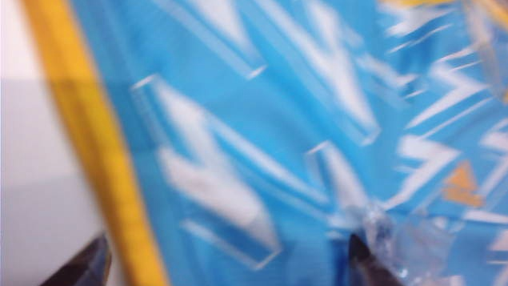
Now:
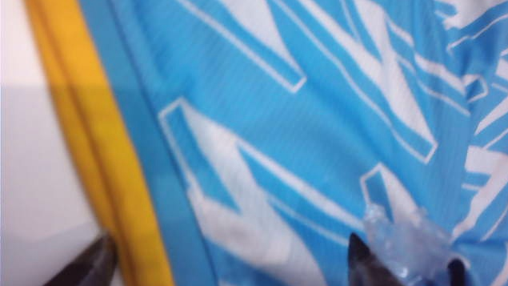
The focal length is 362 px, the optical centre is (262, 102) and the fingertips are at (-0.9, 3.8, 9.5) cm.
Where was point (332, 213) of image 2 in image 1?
[283, 176]
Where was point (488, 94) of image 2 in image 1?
[426, 92]
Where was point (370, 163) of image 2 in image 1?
[315, 141]
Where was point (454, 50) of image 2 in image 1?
[398, 53]
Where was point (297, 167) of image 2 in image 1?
[253, 137]
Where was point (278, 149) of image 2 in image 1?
[237, 122]
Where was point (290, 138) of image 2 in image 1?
[246, 114]
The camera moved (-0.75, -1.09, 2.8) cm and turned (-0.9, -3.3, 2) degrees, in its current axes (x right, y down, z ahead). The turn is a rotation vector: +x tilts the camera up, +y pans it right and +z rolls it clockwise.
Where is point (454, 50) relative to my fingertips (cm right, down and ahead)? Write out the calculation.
Same point in image 1: (398, 53)
Lens distortion: small
With the camera's turn undone = (398, 53) rotated by (0.9, 3.3, -2) degrees = (421, 41)
Disparity in x = 421 − 454 = -33 px
Pixels from centre = 421 − 262 = 159 px
Depth = (focal length × move right − pixels from centre × move ahead) / disparity = (362 × (-0.75) − 159 × 2.8) / (-33) = (-271.5 − 445.2) / (-33) = -716.7 / (-33) = 21.7 cm
Right of the camera = (x − centre x) × depth / focal length = (454 − 262) × 21.7 / 362 = 11.5 cm
Down from the camera = (y − centre y) × depth / focal length = (50 − 102) × 21.7 / 362 = -3.1 cm
Offset = (right, down, depth) − fingertips = (11.5, -3.1, 21.7) − (-0.9, 3.8, 9.5) = (12.4, -6.9, 12.2) cm
Would the fingertips close on that exact spot? no
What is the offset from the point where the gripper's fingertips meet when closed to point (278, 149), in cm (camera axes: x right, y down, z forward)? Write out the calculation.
Same point in image 1: (237, 122)
Lens distortion: small
With the camera's turn undone = (237, 122) rotated by (0.9, 3.3, -2) degrees = (259, 117)
Disparity in y = 117 − 149 = -32 px
Pixels from centre = 117 − 102 = 15 px
Depth = (focal length × move down − pixels from centre × move ahead) / disparity = (362 × (-1.09) − 15 × 2.8) / (-32) = (-394.58 − 42) / (-32) = -436.58 / (-32) = 13.6 cm
Right of the camera = (x − centre x) × depth / focal length = (278 − 262) × 13.6 / 362 = 0.6 cm
Down from the camera = (y − centre y) × depth / focal length = (149 − 102) × 13.6 / 362 = 1.8 cm
Offset = (right, down, depth) − fingertips = (0.6, 1.8, 13.6) − (-0.9, 3.8, 9.5) = (1.5, -2.0, 4.1) cm
Would the fingertips close on that exact spot? no
